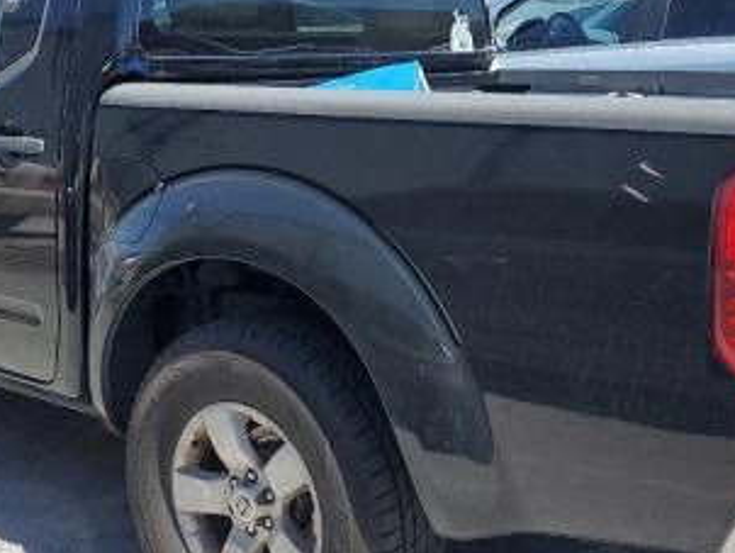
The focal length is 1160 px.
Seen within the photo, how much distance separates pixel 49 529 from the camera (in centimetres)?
354

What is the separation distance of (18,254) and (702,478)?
6.30ft

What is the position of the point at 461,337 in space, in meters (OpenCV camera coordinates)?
(0.18, 0.12, 2.29)

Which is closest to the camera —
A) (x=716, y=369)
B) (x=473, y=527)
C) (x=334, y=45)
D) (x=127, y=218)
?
(x=716, y=369)

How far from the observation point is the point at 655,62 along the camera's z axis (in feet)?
18.7

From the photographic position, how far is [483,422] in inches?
90.4

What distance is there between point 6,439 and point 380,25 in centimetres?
203

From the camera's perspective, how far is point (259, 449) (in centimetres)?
271

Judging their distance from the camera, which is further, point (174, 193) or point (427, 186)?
point (174, 193)

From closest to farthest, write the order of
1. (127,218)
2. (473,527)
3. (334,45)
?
1. (473,527)
2. (127,218)
3. (334,45)

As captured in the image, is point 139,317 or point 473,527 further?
point 139,317

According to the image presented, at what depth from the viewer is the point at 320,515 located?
99.9 inches

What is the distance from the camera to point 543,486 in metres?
2.27

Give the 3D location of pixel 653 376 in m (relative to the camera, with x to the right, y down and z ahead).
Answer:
(0.51, 0.18, 2.07)

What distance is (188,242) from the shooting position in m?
2.68

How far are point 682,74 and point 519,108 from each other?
1.74 m

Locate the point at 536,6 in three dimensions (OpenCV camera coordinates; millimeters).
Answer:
(979, -1566, 6705)

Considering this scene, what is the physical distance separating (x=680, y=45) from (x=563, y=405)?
396cm

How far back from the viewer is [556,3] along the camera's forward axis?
21.6 feet

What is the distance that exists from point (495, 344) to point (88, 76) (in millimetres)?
1358

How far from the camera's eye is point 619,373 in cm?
211

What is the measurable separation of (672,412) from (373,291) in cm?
65

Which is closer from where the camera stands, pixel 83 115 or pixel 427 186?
pixel 427 186
